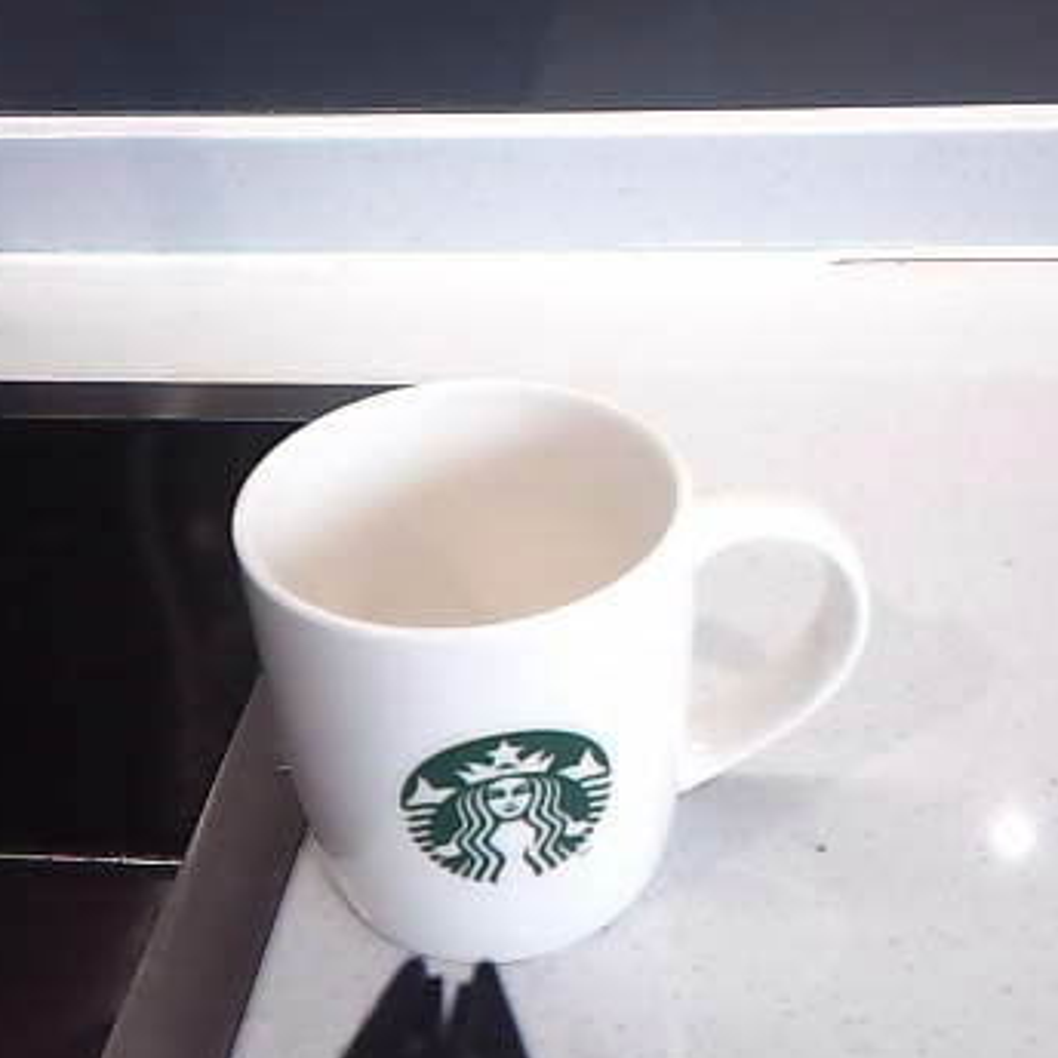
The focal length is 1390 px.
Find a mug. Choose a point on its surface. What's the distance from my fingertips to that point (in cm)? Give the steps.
Where the fingertips would meet: pixel (455, 1023), depth ≈ 9.6 cm
Mug: pixel (469, 552), depth ≈ 30.9 cm
Forward = object depth − fingertip depth = 30.9 − 9.6 = 21.3 cm
Right of the fingertips ≈ -1.7 cm
Down from the fingertips ≈ -2.1 cm
Straight-line distance = √(forward² + right² + down²) = √(21.3² + (-1.7)² + (-2.1)²) = 21.5 cm
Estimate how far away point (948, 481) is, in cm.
41.7
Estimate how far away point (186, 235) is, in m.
0.557
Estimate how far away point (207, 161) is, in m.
0.539
